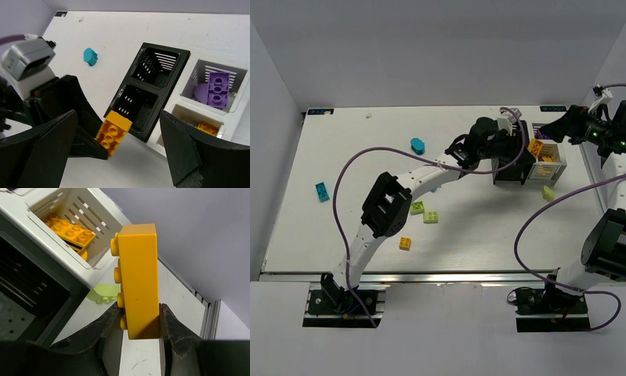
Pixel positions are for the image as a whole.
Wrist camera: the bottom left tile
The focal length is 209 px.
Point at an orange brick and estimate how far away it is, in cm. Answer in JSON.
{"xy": [138, 279], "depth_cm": 11.0}
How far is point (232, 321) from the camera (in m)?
0.611
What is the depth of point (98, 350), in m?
0.073
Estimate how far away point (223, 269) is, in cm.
52.0
